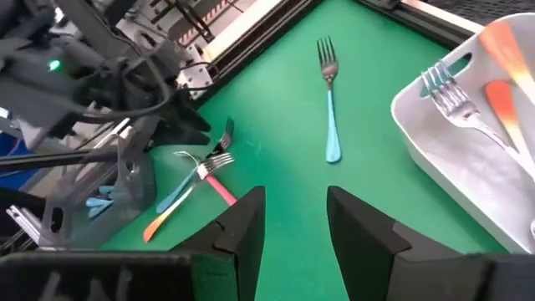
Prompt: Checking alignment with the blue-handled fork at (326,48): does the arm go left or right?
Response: Right

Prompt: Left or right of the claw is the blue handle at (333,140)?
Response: Right

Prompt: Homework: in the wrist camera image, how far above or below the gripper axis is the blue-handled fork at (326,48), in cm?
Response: Up: 6.0 centimeters

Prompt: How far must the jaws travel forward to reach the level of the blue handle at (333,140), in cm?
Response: 25.0 centimeters

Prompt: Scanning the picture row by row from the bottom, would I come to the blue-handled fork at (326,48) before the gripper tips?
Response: No

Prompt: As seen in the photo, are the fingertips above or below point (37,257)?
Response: Above

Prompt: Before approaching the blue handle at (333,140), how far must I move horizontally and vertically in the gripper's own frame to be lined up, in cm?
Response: Right: 7.3 centimeters, down: 5.7 centimeters

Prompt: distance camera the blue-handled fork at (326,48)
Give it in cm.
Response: 45.7 centimeters

